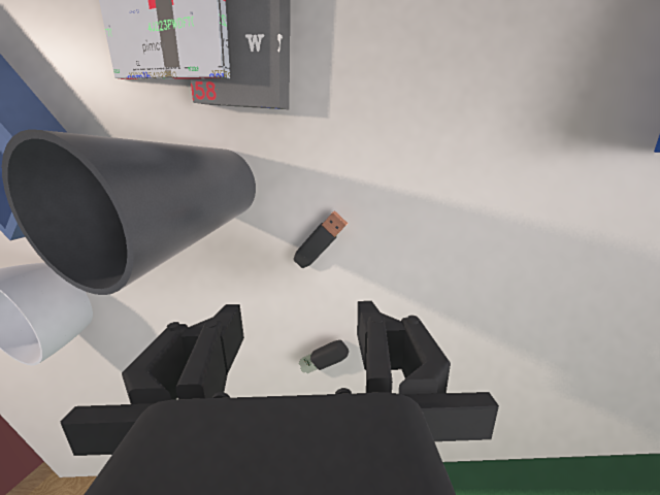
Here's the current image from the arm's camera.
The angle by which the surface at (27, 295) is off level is 85°.
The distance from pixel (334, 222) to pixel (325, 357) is 4.2 in.
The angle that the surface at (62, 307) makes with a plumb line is 11°.
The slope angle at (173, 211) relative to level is 84°.
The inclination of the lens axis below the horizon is 62°.
